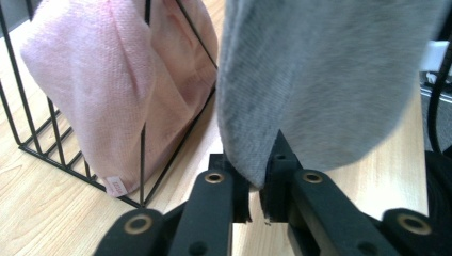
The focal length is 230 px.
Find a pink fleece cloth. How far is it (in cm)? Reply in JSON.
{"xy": [125, 72], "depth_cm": 12.0}
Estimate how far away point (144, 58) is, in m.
0.122
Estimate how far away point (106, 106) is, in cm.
13.1
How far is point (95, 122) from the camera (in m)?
0.140
